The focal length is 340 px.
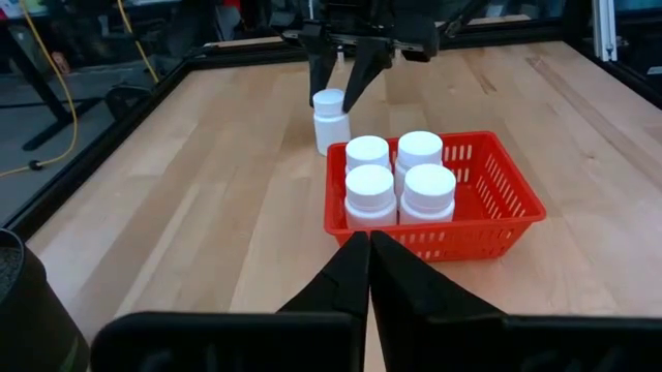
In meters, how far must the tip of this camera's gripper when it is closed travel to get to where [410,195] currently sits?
0.131

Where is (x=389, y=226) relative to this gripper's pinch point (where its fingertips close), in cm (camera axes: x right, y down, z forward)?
(2.7, 0.6, 11.6)

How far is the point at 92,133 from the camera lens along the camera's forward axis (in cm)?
210.5

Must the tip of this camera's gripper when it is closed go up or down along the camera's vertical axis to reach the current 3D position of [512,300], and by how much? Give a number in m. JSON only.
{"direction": "down", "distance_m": 0.059}

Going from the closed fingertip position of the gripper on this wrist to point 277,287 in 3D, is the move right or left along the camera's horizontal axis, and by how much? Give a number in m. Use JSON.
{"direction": "left", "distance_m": 0.054}

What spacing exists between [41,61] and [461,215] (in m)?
3.144

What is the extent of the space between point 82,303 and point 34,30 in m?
2.010

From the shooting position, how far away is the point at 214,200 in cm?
34.8

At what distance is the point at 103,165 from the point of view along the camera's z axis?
42.1cm

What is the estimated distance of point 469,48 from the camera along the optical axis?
1.954 ft

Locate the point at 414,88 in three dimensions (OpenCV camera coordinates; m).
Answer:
(0.119, -0.150, 0.498)

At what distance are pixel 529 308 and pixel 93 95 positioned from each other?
318.1 centimetres

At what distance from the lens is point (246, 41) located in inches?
27.72

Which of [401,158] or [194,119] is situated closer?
[401,158]

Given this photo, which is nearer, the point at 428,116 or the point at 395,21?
the point at 395,21

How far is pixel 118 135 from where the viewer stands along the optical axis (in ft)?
1.498

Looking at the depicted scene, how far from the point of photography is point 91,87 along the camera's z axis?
2700 mm

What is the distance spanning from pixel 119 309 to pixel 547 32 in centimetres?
73.2

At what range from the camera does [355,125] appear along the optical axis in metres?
0.432

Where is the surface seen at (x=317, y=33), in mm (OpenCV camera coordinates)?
(-18, -167, 357)

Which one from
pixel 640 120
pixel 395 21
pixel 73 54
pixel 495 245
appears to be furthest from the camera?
pixel 73 54

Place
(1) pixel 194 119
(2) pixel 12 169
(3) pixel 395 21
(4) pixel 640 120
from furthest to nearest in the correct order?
(2) pixel 12 169 > (1) pixel 194 119 > (4) pixel 640 120 > (3) pixel 395 21

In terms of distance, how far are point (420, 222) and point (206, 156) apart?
0.951ft

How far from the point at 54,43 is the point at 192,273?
3.517 m

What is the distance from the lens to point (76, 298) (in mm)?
270

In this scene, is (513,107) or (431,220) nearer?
(431,220)

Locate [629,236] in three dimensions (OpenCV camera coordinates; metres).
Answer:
(0.234, 0.037, 0.262)
